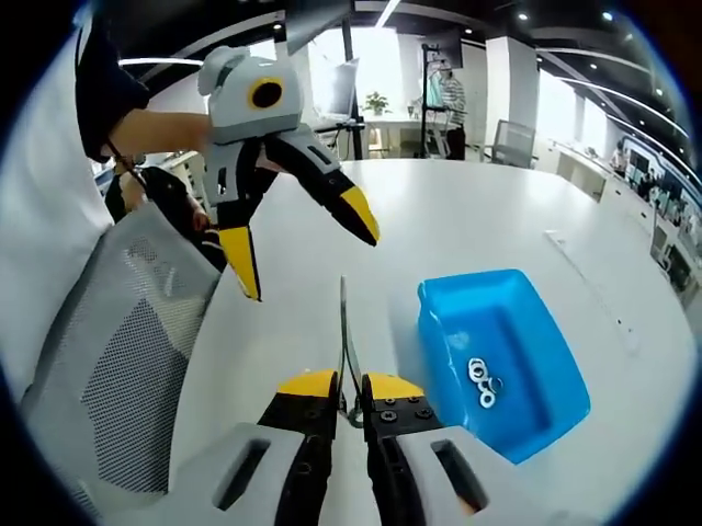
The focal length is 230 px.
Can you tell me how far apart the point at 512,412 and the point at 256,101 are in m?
0.326

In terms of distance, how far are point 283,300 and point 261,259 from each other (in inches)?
3.81

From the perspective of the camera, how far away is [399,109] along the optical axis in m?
2.976

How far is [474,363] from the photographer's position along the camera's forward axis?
18.0 centimetres

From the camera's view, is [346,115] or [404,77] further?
[404,77]

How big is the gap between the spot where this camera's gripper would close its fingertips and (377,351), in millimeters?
85

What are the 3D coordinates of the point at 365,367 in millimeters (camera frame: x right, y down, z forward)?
(12, 89, 194)

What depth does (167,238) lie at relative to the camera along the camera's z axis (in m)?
0.235

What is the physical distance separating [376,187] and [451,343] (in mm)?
383

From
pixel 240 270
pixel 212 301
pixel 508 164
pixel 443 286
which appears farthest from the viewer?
pixel 508 164

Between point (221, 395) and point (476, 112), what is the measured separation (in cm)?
470.7

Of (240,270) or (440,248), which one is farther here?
(440,248)

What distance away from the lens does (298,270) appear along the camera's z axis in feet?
0.980

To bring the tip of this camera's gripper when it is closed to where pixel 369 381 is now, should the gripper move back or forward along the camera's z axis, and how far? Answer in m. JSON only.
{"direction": "back", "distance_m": 0.028}

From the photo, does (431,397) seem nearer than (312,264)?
Yes

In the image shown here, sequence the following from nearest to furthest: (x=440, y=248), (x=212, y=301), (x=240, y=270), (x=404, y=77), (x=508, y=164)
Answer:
(x=240, y=270)
(x=212, y=301)
(x=440, y=248)
(x=508, y=164)
(x=404, y=77)

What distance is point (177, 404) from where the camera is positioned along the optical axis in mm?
173

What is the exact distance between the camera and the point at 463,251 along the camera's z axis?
1.008ft

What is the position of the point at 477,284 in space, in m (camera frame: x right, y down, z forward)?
(0.121, 0.016, 0.201)

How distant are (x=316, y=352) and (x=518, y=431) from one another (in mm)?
206

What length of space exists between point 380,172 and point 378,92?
108.02 inches

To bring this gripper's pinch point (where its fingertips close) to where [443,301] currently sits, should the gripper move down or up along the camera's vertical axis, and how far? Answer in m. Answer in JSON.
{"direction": "up", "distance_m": 0.029}

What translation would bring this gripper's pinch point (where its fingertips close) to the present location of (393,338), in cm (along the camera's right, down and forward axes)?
(3.5, 0.6, 9.0)

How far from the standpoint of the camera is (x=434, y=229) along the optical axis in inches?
13.88

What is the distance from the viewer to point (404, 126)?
1.800 meters

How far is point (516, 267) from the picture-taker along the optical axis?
0.274 meters

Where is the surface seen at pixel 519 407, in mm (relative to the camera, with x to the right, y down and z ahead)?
(150, 125, 139)
